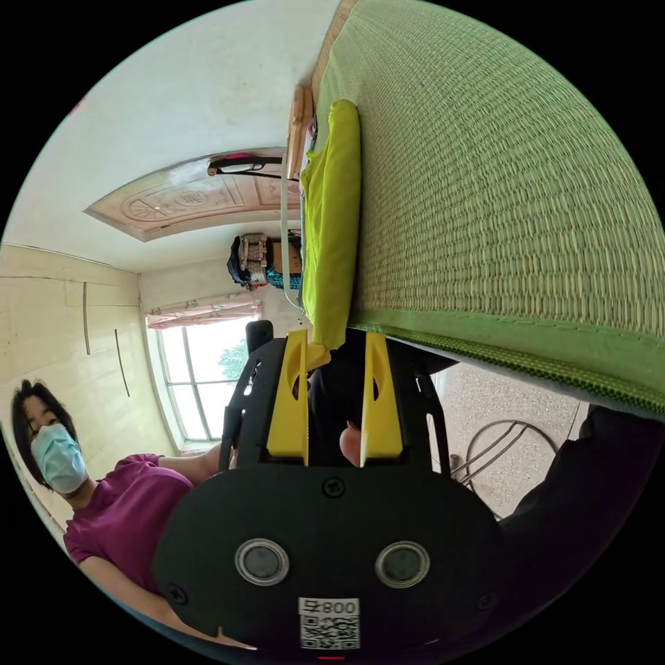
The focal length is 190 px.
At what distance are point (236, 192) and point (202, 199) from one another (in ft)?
1.280

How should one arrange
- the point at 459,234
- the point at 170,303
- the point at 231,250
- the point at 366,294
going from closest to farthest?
1. the point at 459,234
2. the point at 366,294
3. the point at 231,250
4. the point at 170,303

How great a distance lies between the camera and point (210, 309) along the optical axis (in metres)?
3.009

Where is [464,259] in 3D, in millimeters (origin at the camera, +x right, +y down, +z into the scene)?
(88, -55, 111)

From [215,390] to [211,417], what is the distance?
0.727m

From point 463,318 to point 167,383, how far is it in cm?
508.1

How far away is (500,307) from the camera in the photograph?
0.287 feet

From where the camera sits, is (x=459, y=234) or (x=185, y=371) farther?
(x=185, y=371)

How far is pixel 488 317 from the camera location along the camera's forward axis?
0.317 feet

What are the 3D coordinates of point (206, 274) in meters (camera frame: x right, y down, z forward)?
(-2.333, -1.146, 2.917)

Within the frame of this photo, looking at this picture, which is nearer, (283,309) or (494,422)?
(494,422)

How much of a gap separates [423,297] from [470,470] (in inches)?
46.51

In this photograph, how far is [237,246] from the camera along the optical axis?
2250 mm

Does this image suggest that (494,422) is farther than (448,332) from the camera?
Yes

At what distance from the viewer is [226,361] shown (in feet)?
11.624

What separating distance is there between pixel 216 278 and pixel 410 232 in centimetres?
370.8

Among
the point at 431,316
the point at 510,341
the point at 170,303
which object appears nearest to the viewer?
the point at 510,341

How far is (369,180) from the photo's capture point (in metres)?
0.229

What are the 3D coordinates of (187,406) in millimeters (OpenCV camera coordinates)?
(-3402, 1535, 3485)

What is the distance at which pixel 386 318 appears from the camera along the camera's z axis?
21.7 cm

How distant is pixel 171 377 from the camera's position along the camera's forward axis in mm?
3294

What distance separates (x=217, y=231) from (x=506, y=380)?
3.133 metres

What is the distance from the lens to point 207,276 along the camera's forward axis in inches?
115.20
